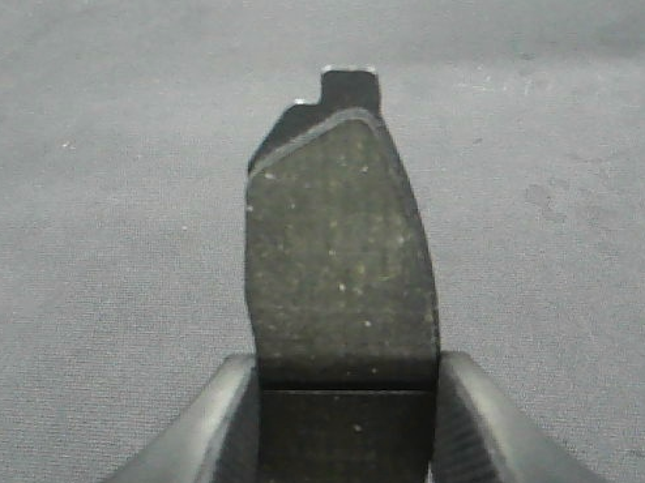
Is pixel <187, 9> located more distant from the camera compared to pixel <611, 479>? Yes
Is pixel <205, 111> located more distant from the camera compared to pixel <624, 155>? Yes
Is pixel <342, 72> located more distant from the camera compared to pixel <35, 132>? No
Now find how far pixel <611, 479> is from pixel <397, 261>. (Unit: cm) About 27.9 centimetres
Depth to pixel <397, 261>, please. (Unit: cm) About 11.7 centimetres
Taking depth into account, what's the distance between pixel <624, 155> and pixel <187, 9>, in cm? About 54.5 centimetres
